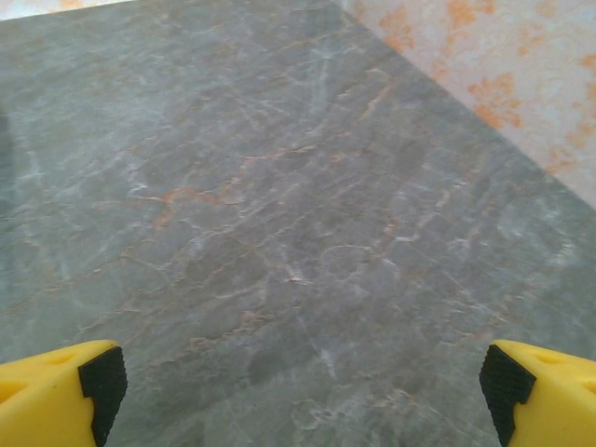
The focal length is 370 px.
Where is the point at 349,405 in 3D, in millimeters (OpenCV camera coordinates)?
(18, 70, 136)

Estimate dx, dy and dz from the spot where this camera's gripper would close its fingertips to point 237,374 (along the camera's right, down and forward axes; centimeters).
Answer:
(-2.6, 2.5, 4.8)

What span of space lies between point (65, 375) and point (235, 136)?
17.7 cm

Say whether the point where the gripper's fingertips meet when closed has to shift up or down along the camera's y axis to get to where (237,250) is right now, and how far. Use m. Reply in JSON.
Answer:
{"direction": "up", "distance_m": 0.021}

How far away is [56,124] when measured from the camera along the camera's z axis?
0.756ft

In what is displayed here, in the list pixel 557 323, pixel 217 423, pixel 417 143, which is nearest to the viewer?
pixel 217 423

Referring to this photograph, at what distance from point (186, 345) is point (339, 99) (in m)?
0.188

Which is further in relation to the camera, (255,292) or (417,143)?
(417,143)

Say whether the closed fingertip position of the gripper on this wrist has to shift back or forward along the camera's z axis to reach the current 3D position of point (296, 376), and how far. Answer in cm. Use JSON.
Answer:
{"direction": "forward", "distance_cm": 4.9}

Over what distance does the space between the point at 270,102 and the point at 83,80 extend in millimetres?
138

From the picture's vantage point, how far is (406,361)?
0.481 ft

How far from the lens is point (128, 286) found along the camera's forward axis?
163 millimetres

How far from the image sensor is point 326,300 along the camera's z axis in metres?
0.162

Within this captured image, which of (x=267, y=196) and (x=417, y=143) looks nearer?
(x=267, y=196)

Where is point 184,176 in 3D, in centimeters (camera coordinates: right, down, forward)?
(-6.6, -2.5, 20.6)

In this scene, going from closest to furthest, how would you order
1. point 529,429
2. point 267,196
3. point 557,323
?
point 529,429 → point 557,323 → point 267,196

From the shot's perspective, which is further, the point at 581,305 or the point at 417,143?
the point at 417,143

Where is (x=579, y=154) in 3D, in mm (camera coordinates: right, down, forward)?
(196, -47, 255)

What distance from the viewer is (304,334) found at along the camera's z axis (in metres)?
0.152

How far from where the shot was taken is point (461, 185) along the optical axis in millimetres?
208

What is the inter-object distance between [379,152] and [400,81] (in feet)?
0.275

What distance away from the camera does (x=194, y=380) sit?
14.0 cm

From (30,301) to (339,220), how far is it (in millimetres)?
146

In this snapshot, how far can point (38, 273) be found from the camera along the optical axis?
6.53 inches

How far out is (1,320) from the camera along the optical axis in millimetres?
152

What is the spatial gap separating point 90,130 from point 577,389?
26.0cm

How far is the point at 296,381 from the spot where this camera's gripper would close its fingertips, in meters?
0.055
